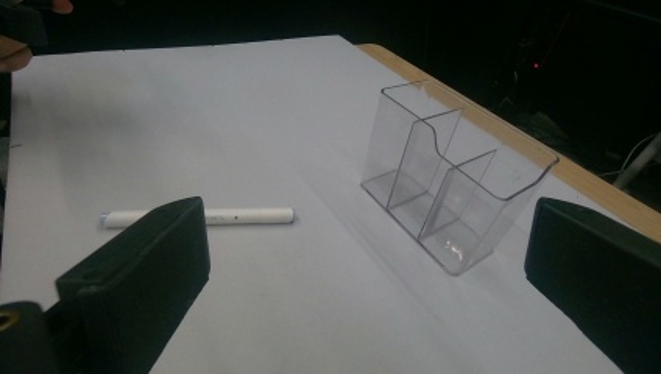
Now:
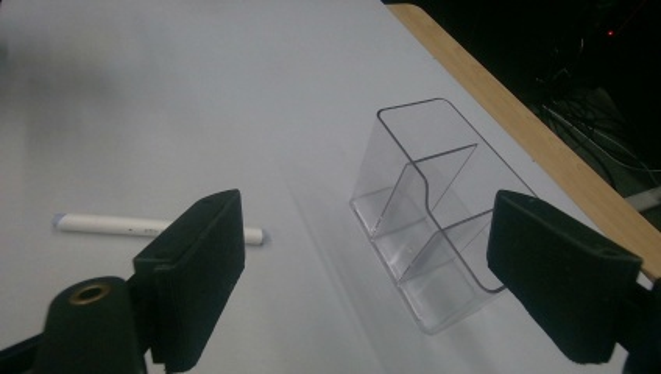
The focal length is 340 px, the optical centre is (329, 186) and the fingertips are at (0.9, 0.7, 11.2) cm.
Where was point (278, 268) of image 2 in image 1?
[310, 240]
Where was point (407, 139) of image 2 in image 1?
[410, 105]
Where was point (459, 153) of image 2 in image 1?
[452, 114]
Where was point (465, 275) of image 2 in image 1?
[482, 197]
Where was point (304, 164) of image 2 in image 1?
[313, 161]
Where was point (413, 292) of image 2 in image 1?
[434, 244]
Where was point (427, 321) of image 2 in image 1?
[451, 265]
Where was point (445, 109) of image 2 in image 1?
[432, 87]
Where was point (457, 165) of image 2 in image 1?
[453, 123]
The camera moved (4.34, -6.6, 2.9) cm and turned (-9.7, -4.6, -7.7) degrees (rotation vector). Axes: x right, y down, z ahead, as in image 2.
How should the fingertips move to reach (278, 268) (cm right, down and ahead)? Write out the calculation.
Match in image 1: (310, 240)
Lens distortion: small
With the camera's turn undone = (310, 240) rotated by (9.7, 4.6, 7.7) degrees = (334, 181)
Disparity in y = 181 - 268 = -87 px
Pixels from centre = 181 - 186 = -5 px
Depth = (focal length * move down - pixels from centre * move ahead) / disparity = (340 * (-6.6) - (-5) * 2.9) / (-87) = (-2244 - (-14.5)) / (-87) = -2229.5 / (-87) = 25.6 cm
Right of the camera = (x - centre x) * depth / focal length = (278 - 329) * 25.6 / 340 = -3.8 cm
Down from the camera = (y - centre y) * depth / focal length = (268 - 186) * 25.6 / 340 = 6.2 cm
From the fingertips = (right, down, depth) - fingertips = (-3.8, 6.2, 25.6) - (0.9, 0.7, 11.2) = (-4.7, 5.5, 14.4) cm
If I closed now, would that point be between the fingertips? no
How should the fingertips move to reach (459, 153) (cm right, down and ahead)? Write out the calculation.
Match in image 1: (452, 114)
Lens distortion: small
With the camera's turn undone = (452, 114) rotated by (9.7, 4.6, 7.7) degrees = (504, 68)
Disparity in y = 68 - 153 = -85 px
Pixels from centre = 68 - 186 = -118 px
Depth = (focal length * move down - pixels from centre * move ahead) / disparity = (340 * (-6.6) - (-118) * 2.9) / (-85) = (-2244 - (-342.2)) / (-85) = -1901.8 / (-85) = 22.4 cm
Right of the camera = (x - centre x) * depth / focal length = (459 - 329) * 22.4 / 340 = 8.6 cm
Down from the camera = (y - centre y) * depth / focal length = (153 - 186) * 22.4 / 340 = -2.2 cm
From the fingertips = (right, down, depth) - fingertips = (8.6, -2.2, 22.4) - (0.9, 0.7, 11.2) = (7.7, -2.9, 11.2) cm
If I closed now, would that point be between the fingertips? no
